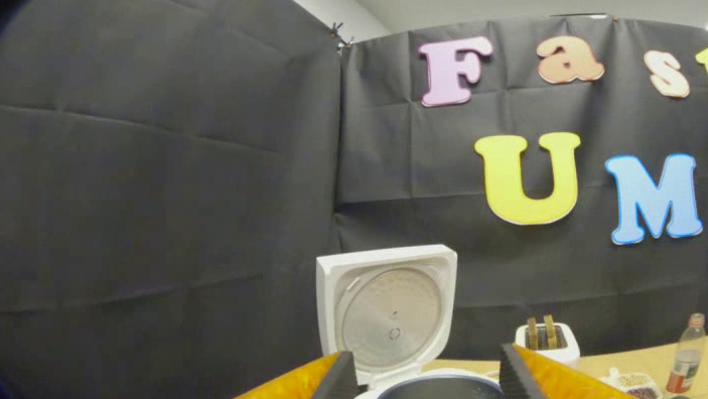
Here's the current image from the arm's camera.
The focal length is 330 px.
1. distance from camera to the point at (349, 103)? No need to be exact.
About 52 inches.
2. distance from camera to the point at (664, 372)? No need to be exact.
About 15 inches.
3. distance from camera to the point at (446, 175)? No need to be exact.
About 40 inches.
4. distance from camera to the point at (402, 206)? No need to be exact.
About 42 inches.
